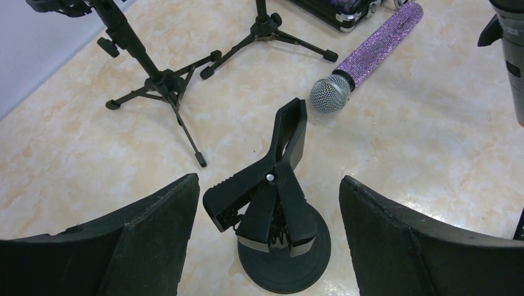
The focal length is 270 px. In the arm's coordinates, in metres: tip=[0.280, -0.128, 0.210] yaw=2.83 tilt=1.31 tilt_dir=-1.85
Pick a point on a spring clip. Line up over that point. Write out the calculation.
Spring clip: pixel (278, 185)
Where the gripper would land: (266, 182)
Gap right in the picture ≈ 0.009 m
Gap up in the picture ≈ -0.010 m
Picture right, in the arm's axes = (cos(yaw), sin(yaw)) = (cos(2.83), sin(2.83)) = (-0.952, 0.307)
Picture up, in the arm's axes = (-sin(yaw), cos(yaw)) = (-0.307, -0.952)
Move = gap right × picture right + gap up × picture up = 0.009 × (-0.952, 0.307) + (-0.010) × (-0.307, -0.952) = (-0.005, 0.012) m
Goal = tip + move = (0.280, -0.128) + (-0.005, 0.012) = (0.275, -0.116) m
Distance to move = √((-0.005)² + 0.012²) = 0.013 m
Already lined up (within 0.02 m)? 0.013 < 0.02, so yes
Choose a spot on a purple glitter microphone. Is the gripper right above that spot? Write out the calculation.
Purple glitter microphone: pixel (371, 52)
Where the gripper would land: (266, 182)
Gap right in the picture ≈ 0.127 m
Gap up in the picture ≈ 0.235 m
Picture right, in the arm's axes = (cos(yaw), sin(yaw)) = (cos(2.83), sin(2.83)) = (-0.952, 0.307)
Picture up, in the arm's axes = (-sin(yaw), cos(yaw)) = (-0.307, -0.952)
Move = gap right × picture right + gap up × picture up = 0.127 × (-0.952, 0.307) + 0.235 × (-0.307, -0.952) = (-0.193, -0.185) m
Goal = tip + move = (0.280, -0.128) + (-0.193, -0.185) = (0.087, -0.313) m
Distance to move = √((-0.193)² + (-0.185)²) = 0.267 m
Lined up (within 0.02 m)? 0.267 ≥ 0.02, so no
